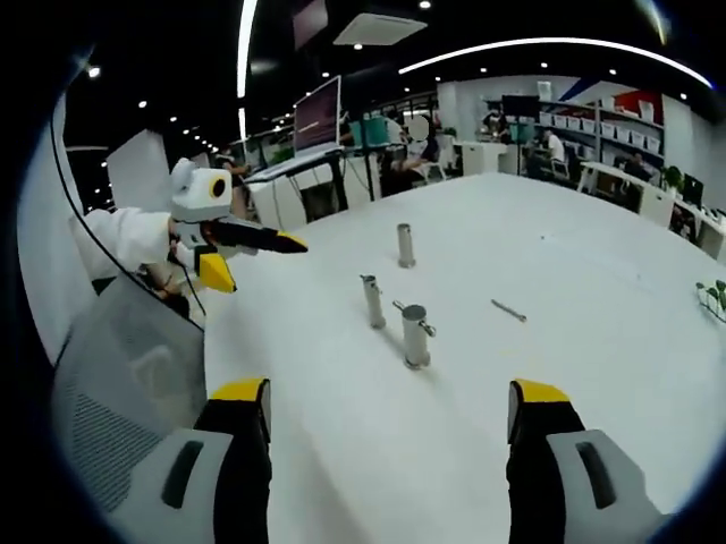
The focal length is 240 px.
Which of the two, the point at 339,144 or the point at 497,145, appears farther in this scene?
the point at 497,145

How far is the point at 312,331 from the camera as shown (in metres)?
0.277

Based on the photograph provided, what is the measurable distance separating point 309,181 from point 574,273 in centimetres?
205.3

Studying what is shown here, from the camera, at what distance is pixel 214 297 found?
0.378 meters

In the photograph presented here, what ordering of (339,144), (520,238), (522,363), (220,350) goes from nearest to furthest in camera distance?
(522,363) → (220,350) → (520,238) → (339,144)

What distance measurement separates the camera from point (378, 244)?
45.3 cm

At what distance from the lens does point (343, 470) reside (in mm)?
138

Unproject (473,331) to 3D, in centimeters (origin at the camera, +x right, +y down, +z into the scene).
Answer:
(10.2, 5.7, 23.9)

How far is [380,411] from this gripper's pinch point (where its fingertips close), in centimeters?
7.6

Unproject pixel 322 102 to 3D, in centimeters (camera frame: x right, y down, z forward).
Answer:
(-18.3, -57.5, 62.1)

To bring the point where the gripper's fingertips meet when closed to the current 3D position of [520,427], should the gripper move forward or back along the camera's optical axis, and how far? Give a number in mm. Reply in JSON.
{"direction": "back", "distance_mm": 56}

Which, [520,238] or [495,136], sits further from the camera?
[495,136]

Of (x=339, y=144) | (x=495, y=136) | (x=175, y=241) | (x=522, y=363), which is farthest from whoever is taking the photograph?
(x=495, y=136)

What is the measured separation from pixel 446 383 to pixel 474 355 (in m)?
0.043

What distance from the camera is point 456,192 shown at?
27.83 inches

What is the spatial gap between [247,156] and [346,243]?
17.619ft

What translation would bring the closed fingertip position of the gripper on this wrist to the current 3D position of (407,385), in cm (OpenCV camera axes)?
(2.2, 3.5, 7.4)

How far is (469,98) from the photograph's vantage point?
13.985ft

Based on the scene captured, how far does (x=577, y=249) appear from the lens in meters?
0.335

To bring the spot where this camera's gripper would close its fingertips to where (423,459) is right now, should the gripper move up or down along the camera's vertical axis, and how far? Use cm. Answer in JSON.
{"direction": "down", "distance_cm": 7.4}

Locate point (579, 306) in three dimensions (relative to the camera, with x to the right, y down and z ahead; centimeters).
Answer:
(25.9, 3.7, 23.0)

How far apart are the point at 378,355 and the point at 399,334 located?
35mm

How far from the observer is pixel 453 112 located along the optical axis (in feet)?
15.491

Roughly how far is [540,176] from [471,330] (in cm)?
437.8

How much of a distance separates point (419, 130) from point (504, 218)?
2257mm

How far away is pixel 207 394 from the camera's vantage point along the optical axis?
0.203 m

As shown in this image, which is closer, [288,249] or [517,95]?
[288,249]
